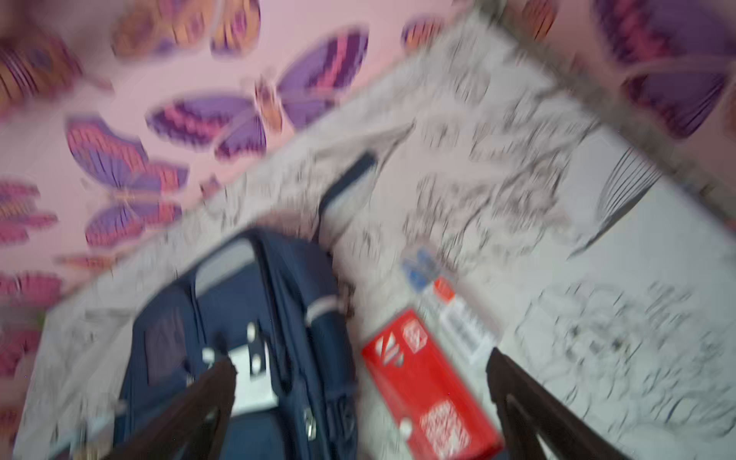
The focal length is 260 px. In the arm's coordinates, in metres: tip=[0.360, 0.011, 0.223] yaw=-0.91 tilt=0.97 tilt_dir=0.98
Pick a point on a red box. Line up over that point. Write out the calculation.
Red box: pixel (446, 428)
Spot straight below the gripper: (446, 363)
Gap right in the picture ≈ -0.008 m
Gap up in the picture ≈ -0.052 m
Picture right, in the arm's axes = (cos(yaw), sin(yaw)) = (cos(-0.91), sin(-0.91)) = (0.614, -0.790)
Picture up, in the arm's axes = (-sin(yaw), cos(yaw)) = (0.790, 0.614)
Move = gap right × picture right + gap up × picture up = -0.008 × (0.614, -0.790) + (-0.052) × (0.790, 0.614) = (-0.046, -0.026) m
New position = tip + move = (0.360, 0.011) + (-0.046, -0.026) = (0.314, -0.015) m
Length of the move = √((-0.046)² + (-0.026)²) = 0.053 m
Lined up already (within 0.02 m)? 0.053 ≥ 0.02, so no
